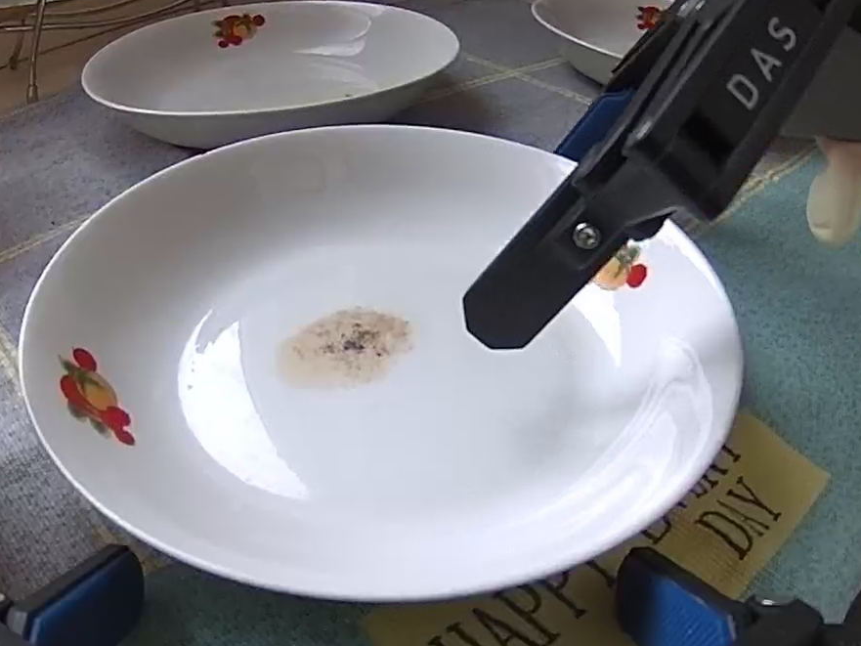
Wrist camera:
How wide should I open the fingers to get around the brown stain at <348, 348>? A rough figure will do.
4 centimeters

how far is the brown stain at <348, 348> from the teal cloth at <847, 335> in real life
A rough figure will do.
18 centimeters

